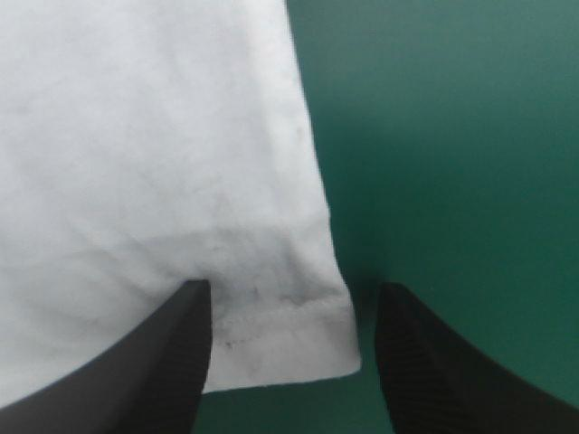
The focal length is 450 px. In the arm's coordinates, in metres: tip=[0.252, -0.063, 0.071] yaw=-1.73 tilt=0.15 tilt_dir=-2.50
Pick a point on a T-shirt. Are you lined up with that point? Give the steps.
T-shirt: pixel (280, 344)
Where the gripper would land: (293, 313)
Offset right in the image ≈ -0.004 m
Offset up in the image ≈ -0.010 m
Image right, in the arm's axes = (cos(yaw), sin(yaw)) = (cos(-1.73), sin(-1.73)) = (-0.159, -0.987)
Image up, in the arm's axes = (-sin(yaw), cos(yaw)) = (0.987, -0.159)
Move = offset right · image right + offset up · image up = -0.004 · (-0.159, -0.987) + (-0.010) · (0.987, -0.159) = (-0.009, 0.006) m
New position = tip + move = (0.252, -0.063) + (-0.009, 0.006) = (0.243, -0.057) m
Length of the move = √((-0.009)² + 0.006²) = 0.011 m
Lined up (within 0.02 m)? 0.011 < 0.02, so yes
